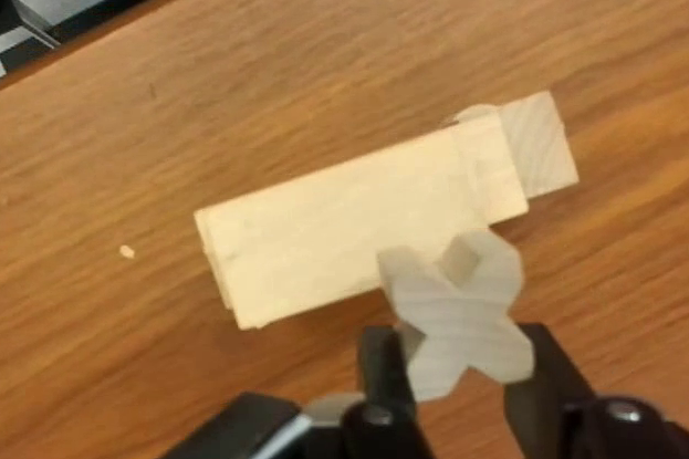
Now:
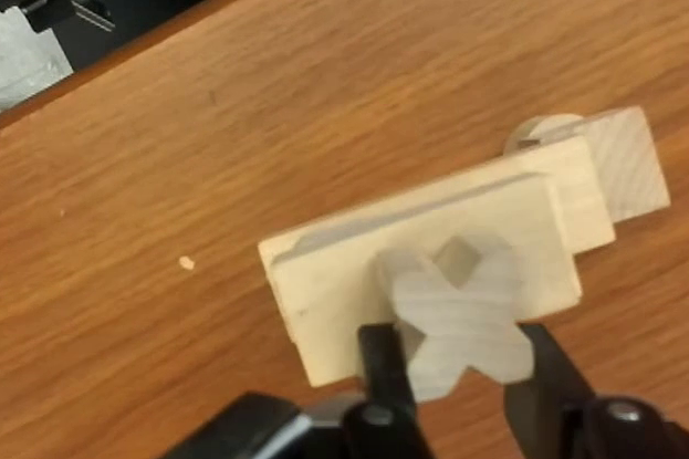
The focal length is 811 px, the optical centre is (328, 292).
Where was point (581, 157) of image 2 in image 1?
[494, 133]
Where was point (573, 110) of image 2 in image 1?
[491, 102]
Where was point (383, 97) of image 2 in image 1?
[315, 93]
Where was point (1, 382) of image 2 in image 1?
out of view
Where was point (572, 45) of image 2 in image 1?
[490, 46]
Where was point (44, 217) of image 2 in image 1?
out of view
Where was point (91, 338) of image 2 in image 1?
[30, 326]
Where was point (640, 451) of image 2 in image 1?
on the gripper
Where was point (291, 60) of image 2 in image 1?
[228, 56]
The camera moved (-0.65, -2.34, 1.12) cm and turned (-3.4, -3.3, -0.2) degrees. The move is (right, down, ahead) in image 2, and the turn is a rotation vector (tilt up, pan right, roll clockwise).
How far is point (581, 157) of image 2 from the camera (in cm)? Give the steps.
In image 1: (494, 133)
Lens distortion: small
With the camera's turn undone = (494, 133) rotated by (3.4, 3.3, 0.2) degrees = (547, 80)
Shift in y = 80 − 157 = -77 px
Pixels from centre = 80 − 292 = -212 px
Depth = (focal length × move down − pixels from centre × move ahead) / shift = (811 × (-2.34) − (-212) × 1.12) / (-77) = (-1897.74 − (-237.44)) / (-77) = -1660.3 / (-77) = 21.6 cm
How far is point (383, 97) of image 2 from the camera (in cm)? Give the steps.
In image 1: (315, 93)
Lens distortion: small
With the camera's turn undone = (315, 93) rotated by (3.4, 3.3, 0.2) degrees = (363, 41)
Shift in y = 41 − 97 = -56 px
Pixels from centre = 41 − 292 = -251 px
Depth = (focal length × move down − pixels from centre × move ahead) / shift = (811 × (-2.34) − (-251) × 1.12) / (-56) = (-1897.74 − (-281.12)) / (-56) = -1616.62 / (-56) = 28.9 cm
